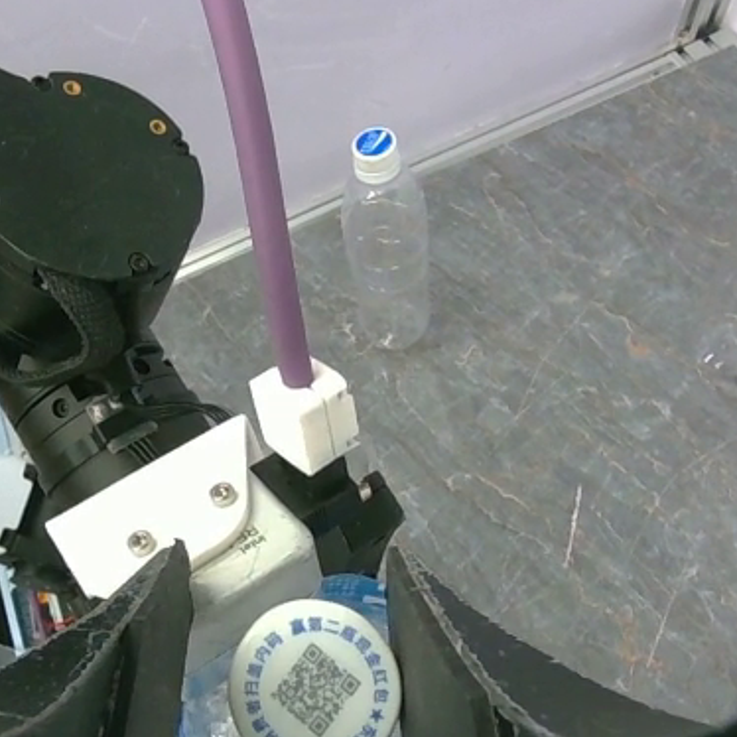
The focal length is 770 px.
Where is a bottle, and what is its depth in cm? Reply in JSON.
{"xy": [385, 205], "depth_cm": 53.8}
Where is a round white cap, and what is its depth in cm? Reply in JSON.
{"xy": [314, 674], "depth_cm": 13.0}
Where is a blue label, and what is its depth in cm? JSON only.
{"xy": [375, 140], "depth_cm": 50.6}
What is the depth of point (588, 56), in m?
0.81
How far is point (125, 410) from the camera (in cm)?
23.2
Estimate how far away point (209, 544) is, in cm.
15.9
